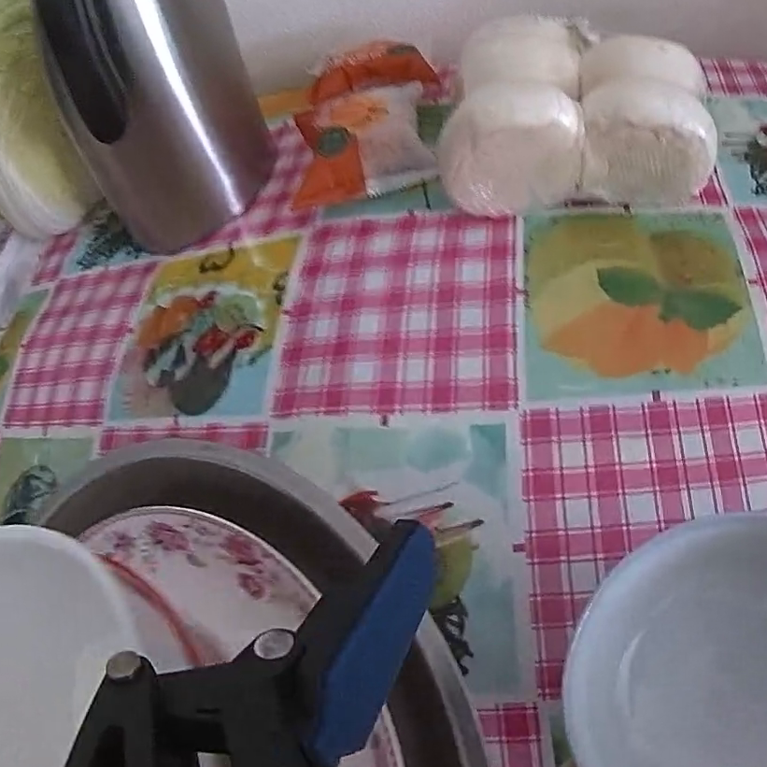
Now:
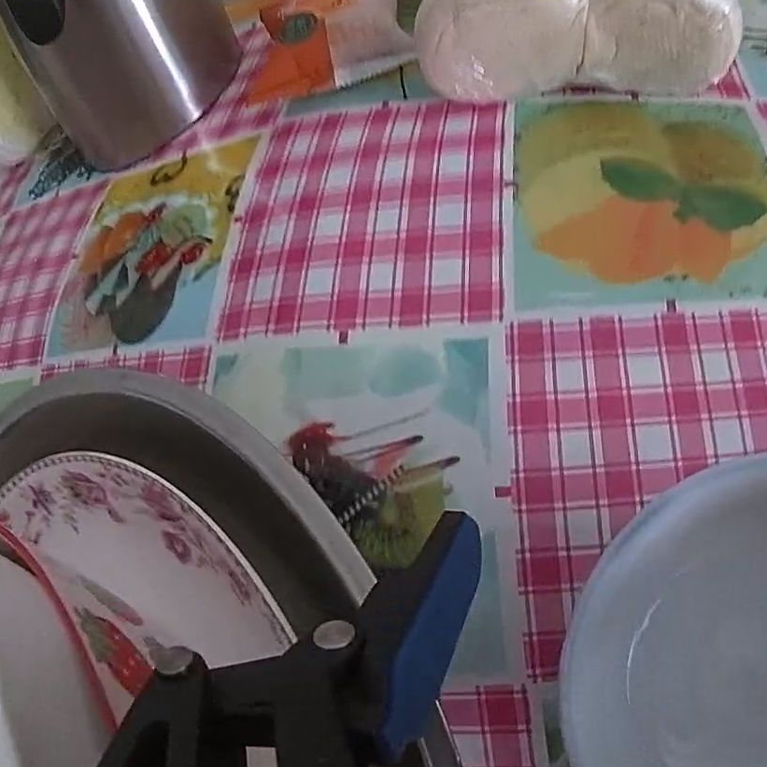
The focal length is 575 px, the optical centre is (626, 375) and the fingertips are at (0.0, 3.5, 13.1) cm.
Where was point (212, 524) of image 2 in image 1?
[291, 567]
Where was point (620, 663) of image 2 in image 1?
[612, 683]
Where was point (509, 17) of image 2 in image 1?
[518, 145]
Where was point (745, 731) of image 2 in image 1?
[718, 738]
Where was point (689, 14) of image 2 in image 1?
[670, 139]
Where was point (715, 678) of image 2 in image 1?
[697, 693]
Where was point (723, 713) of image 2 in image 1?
[698, 723]
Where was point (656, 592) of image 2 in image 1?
[641, 624]
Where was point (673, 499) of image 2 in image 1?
[651, 549]
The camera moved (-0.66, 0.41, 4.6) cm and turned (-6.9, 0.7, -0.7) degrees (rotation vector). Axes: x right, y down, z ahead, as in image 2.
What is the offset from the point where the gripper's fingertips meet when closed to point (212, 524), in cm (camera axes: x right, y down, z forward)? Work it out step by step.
Match in image 1: (291, 567)
Lens distortion: too large to triangulate
Depth: about 11.2 cm
Right of the camera: about -10.3 cm
Down from the camera: about 3.7 cm
From the fingertips = (right, down, depth) - fingertips = (-10.3, 3.7, 11.2) - (0.0, 3.5, 13.1) = (-10.3, 0.2, -1.9) cm
Would closing now pinch that exact spot? no
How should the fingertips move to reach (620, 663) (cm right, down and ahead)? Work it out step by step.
Match in image 1: (612, 683)
Lens distortion: too large to triangulate
Depth: about 13.3 cm
Right of the camera: about -0.2 cm
Down from the camera: about 7.3 cm
From the fingertips = (right, down, depth) - fingertips = (-0.2, 7.3, 13.3) - (0.0, 3.5, 13.1) = (-0.2, 3.8, 0.2) cm
Would closing now pinch that exact spot? no
